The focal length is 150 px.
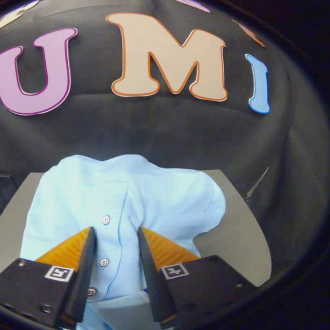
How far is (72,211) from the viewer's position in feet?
0.417

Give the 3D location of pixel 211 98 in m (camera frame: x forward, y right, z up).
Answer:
(0.361, 0.143, 0.203)

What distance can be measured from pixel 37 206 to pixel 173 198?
0.159 metres

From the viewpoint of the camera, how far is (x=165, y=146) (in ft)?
1.403

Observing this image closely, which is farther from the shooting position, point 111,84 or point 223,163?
point 223,163

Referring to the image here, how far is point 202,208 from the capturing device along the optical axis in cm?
15.6

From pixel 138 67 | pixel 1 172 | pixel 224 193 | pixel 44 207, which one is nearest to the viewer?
pixel 44 207

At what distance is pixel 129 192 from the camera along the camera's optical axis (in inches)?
5.83

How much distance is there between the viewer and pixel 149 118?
1.190 feet

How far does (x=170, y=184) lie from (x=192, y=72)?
1.055ft

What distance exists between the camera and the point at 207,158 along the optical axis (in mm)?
490

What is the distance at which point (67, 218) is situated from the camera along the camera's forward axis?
0.394ft

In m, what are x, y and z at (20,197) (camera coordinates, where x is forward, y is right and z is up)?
(0.134, -0.199, -0.053)

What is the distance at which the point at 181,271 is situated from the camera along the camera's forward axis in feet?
0.208

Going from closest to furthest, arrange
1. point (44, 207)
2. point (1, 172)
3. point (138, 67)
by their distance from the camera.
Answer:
point (44, 207)
point (138, 67)
point (1, 172)

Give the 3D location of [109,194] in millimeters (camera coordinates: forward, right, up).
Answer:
(142, -55, -35)

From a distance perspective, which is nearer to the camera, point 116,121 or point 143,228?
point 143,228

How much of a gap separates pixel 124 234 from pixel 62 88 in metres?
0.370

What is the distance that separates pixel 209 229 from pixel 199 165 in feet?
1.192

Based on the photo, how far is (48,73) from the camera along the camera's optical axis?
20.7 cm

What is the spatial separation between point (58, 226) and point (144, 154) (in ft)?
1.112

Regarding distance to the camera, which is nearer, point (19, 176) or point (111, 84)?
point (111, 84)

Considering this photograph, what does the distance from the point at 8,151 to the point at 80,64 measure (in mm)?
393
